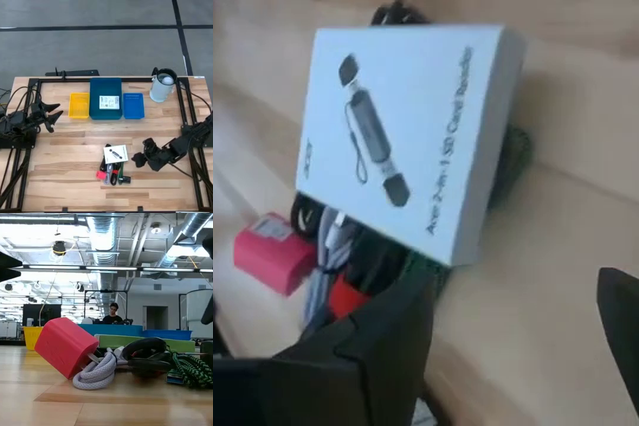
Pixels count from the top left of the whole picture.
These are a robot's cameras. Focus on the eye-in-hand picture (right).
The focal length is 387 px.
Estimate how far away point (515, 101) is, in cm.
16.3
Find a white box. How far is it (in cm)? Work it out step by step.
Position in the image: (412, 130)
Edges: (375, 230), (424, 26)
Size in the image = sqrt((424 - 375)**2 + (230 - 26)**2) = 210 px
Real size ~ 8.3 cm
Depth = focal length * real size / size in the image = 387 * 8.3 / 210 = 15.3 cm
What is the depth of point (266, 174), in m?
0.320
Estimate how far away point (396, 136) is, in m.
0.155
